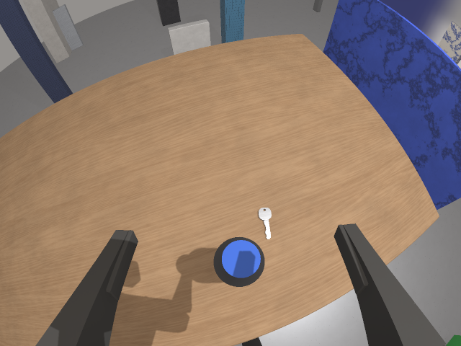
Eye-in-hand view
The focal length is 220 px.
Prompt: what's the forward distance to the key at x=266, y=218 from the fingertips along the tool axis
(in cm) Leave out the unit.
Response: 17.9

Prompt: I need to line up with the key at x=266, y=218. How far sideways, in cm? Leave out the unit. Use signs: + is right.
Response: 5.3

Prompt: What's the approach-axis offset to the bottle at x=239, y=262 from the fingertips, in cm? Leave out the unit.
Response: 3.6

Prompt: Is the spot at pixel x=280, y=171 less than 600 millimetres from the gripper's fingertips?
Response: yes

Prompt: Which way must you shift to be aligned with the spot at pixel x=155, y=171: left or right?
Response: left

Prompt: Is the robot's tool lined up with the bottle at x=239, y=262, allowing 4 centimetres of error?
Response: no

